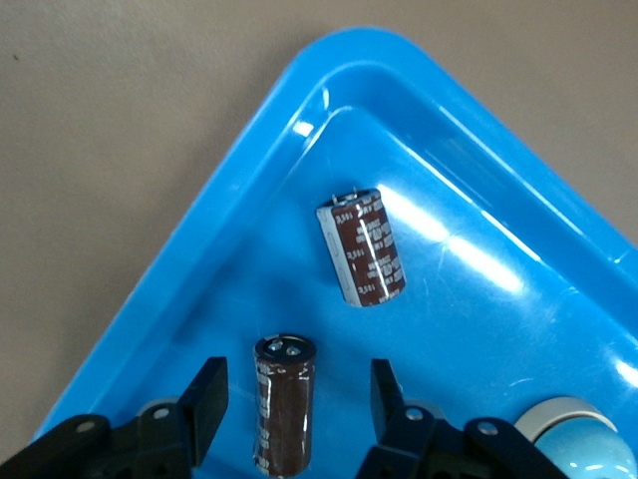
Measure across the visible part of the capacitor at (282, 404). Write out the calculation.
Physical span: about 2.4 cm
Edge pixels: (257, 404), (311, 405)
Span in the image = sqrt((311 - 257)^2 + (405 - 404)^2) = 54 px
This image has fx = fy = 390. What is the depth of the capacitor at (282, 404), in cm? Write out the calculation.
Depth = focal length * physical span / span in the image = 390 * 2.4 / 54 = 17.3 cm
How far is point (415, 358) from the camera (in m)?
0.20
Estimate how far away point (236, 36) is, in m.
0.16
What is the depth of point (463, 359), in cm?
20.8
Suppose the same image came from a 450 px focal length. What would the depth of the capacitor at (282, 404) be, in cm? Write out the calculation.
Depth = focal length * physical span / span in the image = 450 * 2.4 / 54 = 20.0 cm
